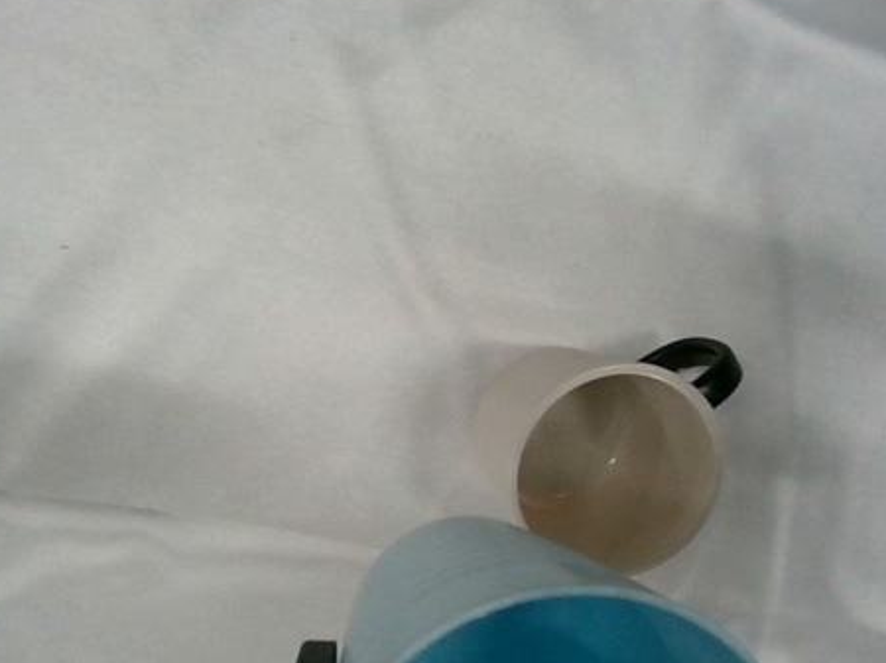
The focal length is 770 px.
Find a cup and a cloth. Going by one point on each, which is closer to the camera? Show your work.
Cup: pixel (605, 455), depth ≈ 39.1 cm
Cloth: pixel (158, 244), depth ≈ 35.3 cm
Comparison: 35.3 < 39.1
Answer: cloth
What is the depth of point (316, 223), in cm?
35.9
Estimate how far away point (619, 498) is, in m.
0.385
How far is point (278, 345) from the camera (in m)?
0.369
